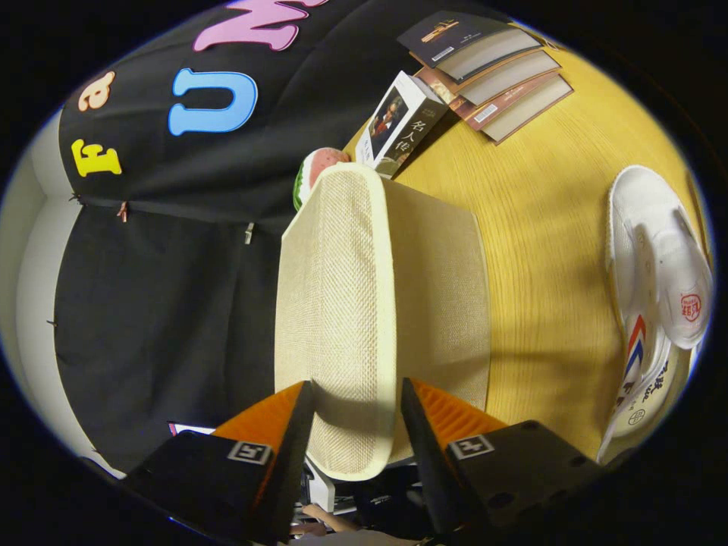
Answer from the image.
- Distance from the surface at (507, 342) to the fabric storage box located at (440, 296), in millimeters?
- 109 mm
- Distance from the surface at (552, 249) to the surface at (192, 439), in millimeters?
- 295 mm
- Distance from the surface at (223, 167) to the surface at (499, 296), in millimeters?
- 982 mm
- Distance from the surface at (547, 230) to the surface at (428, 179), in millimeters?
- 215 mm
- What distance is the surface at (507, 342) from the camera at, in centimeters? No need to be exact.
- I'd say 22 cm.
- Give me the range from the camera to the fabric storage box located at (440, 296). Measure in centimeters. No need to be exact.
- That's 19 cm.
